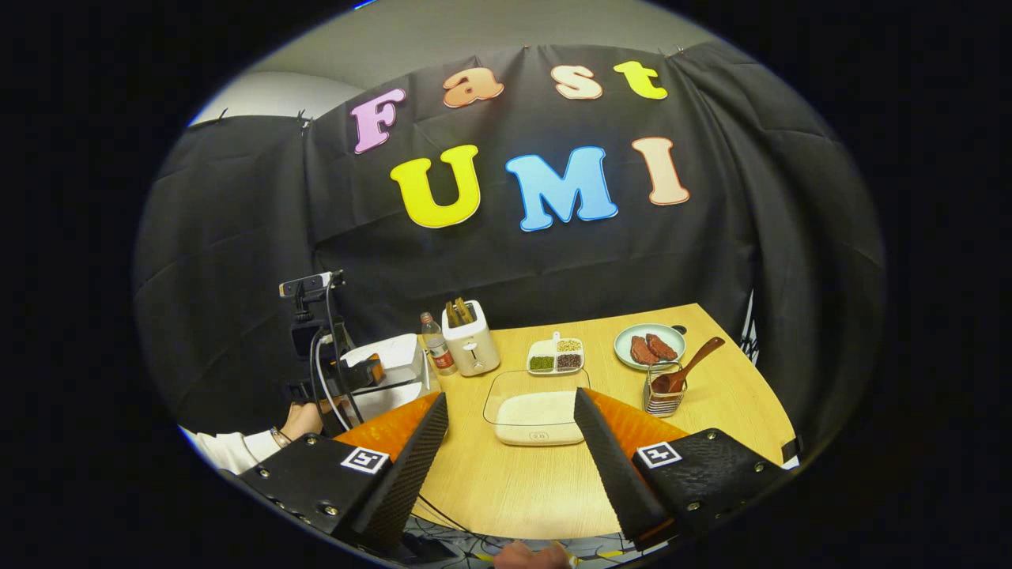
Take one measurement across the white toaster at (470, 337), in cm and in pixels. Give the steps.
Physical size ≈ 11.7 cm
Edges: (448, 346), (489, 331)
Apparent size = sqrt((489 - 448)^2 + (346 - 331)^2) = 44 px
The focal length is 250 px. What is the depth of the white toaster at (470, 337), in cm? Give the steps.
Depth = focal length * physical size / apparent size = 250 * 11.7 / 44 = 66.5 cm
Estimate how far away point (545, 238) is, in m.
0.856
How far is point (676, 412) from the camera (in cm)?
38.1
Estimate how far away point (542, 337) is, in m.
0.816
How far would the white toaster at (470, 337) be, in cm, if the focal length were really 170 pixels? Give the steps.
Depth = focal length * physical size / apparent size = 170 * 11.7 / 44 = 45.2 cm
